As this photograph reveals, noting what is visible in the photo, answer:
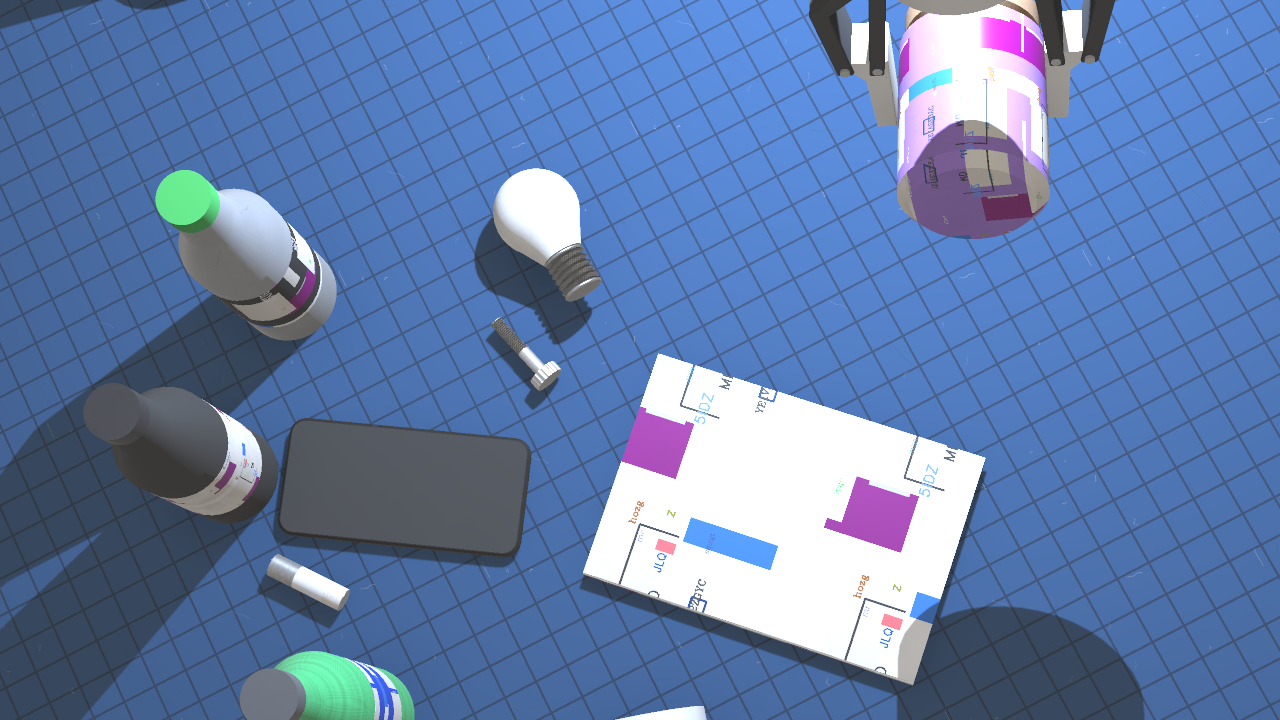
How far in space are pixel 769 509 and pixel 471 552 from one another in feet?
0.594

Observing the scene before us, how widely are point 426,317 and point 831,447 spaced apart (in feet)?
0.863

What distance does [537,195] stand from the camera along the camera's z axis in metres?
1.388

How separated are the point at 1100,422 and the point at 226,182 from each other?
0.561 m

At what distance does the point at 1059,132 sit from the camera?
4.654 feet

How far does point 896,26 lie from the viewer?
1.441m

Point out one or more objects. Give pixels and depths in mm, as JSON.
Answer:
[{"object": "phone", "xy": [405, 487], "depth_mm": 1406}, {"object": "bottle", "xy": [184, 450], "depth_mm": 1264}]

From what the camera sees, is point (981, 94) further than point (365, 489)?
No

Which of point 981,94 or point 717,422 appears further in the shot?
point 717,422

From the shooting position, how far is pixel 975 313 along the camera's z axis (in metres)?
1.402

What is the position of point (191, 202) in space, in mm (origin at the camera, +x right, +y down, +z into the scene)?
(-236, -83, 1218)

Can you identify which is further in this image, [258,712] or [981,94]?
[258,712]

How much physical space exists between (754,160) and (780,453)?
18.5 centimetres

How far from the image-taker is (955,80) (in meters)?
1.075

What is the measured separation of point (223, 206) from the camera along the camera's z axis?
1.243 metres

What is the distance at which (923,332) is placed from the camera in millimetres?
1403

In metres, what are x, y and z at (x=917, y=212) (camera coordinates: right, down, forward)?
(0.130, -0.069, 1.089)

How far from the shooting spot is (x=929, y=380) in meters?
1.397
